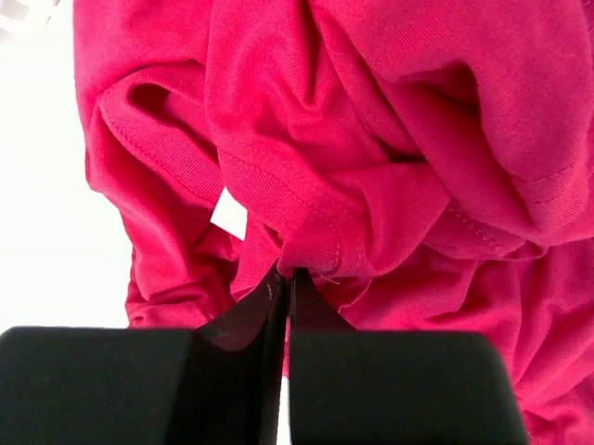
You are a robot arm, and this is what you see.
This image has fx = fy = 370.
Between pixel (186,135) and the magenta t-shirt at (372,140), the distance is 3 inches.
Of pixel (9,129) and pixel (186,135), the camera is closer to pixel (186,135).
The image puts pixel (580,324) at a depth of 6 inches.
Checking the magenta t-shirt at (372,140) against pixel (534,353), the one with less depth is the magenta t-shirt at (372,140).
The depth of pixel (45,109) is 8 inches.
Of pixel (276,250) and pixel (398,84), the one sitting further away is pixel (276,250).
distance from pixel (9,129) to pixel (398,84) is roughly 9 inches
